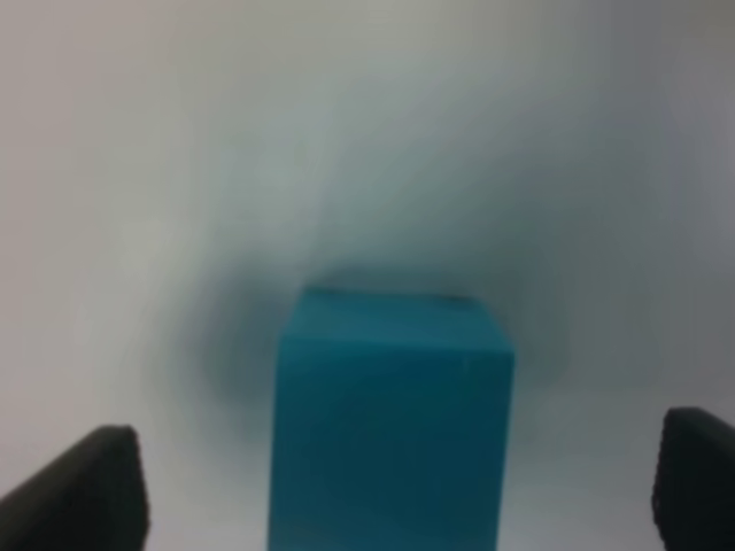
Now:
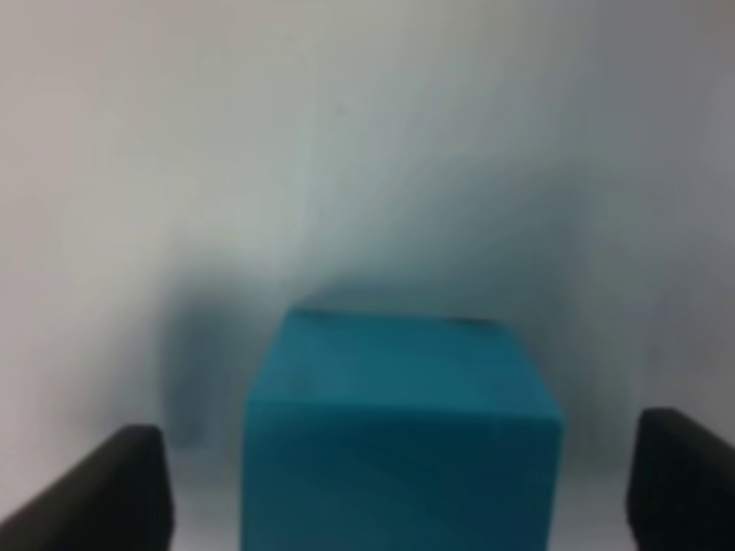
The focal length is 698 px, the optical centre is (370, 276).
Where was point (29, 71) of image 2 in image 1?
[88, 93]
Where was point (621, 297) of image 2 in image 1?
[571, 278]
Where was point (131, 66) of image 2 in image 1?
[171, 89]
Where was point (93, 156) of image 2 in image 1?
[139, 162]
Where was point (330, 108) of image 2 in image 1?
[331, 123]
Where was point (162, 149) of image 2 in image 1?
[195, 157]
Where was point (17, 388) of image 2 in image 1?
[72, 355]
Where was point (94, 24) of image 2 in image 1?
[142, 56]
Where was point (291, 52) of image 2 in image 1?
[300, 78]
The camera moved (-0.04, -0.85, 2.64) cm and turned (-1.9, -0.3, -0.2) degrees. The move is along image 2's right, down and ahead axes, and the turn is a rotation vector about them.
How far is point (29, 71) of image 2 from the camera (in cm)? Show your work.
Same point in image 1: (88, 93)
Lens distortion: small
Corrected for the turn = (88, 93) rotated by (1.9, 0.3, 0.2) degrees = (90, 67)
Parallax in x = 90 - 29 = 61 px
Pixels from centre = 90 - 370 = -280 px
Depth = (focal length * move right - pixels from centre * move ahead) / parallax = (698 * (-0.04) - (-280) * 2.64) / 61 = (-27.92 - (-739.2)) / 61 = 711.28 / 61 = 11.7 cm
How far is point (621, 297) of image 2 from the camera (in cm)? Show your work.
Same point in image 1: (571, 278)
Lens distortion: small
Corrected for the turn = (571, 278) rotated by (1.9, 0.3, 0.2) degrees = (575, 256)
Parallax in x = 575 - 621 = -46 px
Pixels from centre = 575 - 370 = 205 px
Depth = (focal length * move right - pixels from centre * move ahead) / parallax = (698 * (-0.04) - 205 * 2.64) / (-46) = (-27.92 - 541.2) / (-46) = -569.12 / (-46) = 12.4 cm
